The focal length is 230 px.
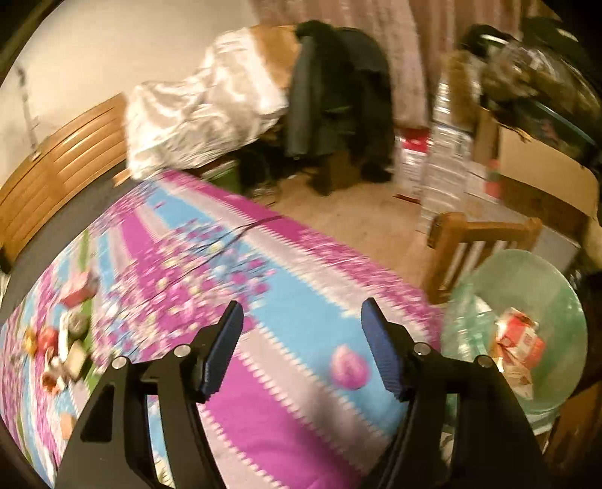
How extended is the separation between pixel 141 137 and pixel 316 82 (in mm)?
946

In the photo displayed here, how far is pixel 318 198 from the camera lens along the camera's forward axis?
136.5 cm

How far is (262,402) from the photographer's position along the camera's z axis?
180 millimetres

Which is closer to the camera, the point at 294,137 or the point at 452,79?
the point at 452,79

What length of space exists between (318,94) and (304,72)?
0.428 ft

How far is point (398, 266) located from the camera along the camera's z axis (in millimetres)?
924

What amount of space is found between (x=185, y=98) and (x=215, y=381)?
146.7 centimetres

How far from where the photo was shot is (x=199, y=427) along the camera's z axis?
0.143 feet

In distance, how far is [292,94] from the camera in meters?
0.895

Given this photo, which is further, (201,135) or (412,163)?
(412,163)

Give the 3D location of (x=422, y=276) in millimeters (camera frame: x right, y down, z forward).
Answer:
(499, 116, 869)

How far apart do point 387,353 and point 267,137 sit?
4.656ft

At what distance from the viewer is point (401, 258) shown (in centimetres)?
95.1

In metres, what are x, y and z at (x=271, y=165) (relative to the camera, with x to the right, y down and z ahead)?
(-0.203, -0.537, 1.418)

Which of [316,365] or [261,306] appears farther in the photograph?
[261,306]

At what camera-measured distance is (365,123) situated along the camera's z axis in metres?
0.979

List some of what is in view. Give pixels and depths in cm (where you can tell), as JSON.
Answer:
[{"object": "wooden headboard", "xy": [57, 169]}, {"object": "pale green bin", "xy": [542, 286]}, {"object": "purple-and-blue floral bedspread", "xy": [233, 271], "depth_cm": 30.8}]

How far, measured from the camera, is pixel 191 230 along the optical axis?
400 millimetres
